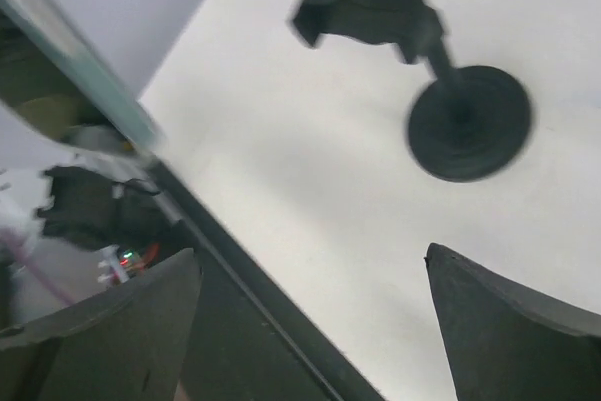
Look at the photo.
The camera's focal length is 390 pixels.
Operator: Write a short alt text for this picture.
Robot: Gripper over a white table with a black round-based stand
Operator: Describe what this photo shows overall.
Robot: The photo looks down at a white tabletop with a dark edge, on which a black object with a round base is standing. Two dark gripper fingers come in from the bottom of the view. On the left, past the table's edge, there is a blurry jumble of dark items and part of a pale-framed object.
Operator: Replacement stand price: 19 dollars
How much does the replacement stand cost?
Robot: 19 dollars
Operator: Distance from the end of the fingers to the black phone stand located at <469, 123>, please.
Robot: 0.258 meters
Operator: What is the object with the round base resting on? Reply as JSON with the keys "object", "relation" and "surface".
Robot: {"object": "black stand with a round base", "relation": "on", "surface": "white table"}
